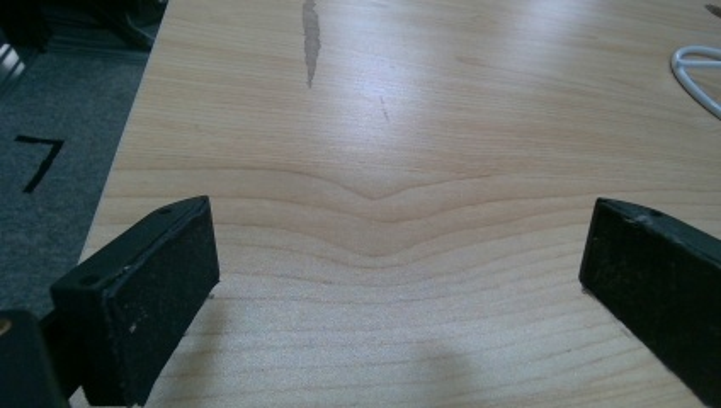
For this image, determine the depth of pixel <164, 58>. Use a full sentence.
Along the camera's viewing axis, pixel <164, 58> is 16.6 cm out.
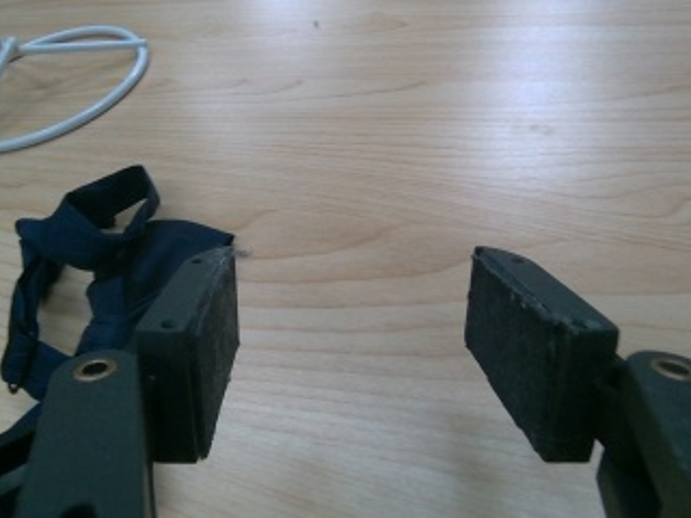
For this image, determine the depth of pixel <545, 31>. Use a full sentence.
Along the camera's viewing axis, pixel <545, 31> is 25.2 cm out.
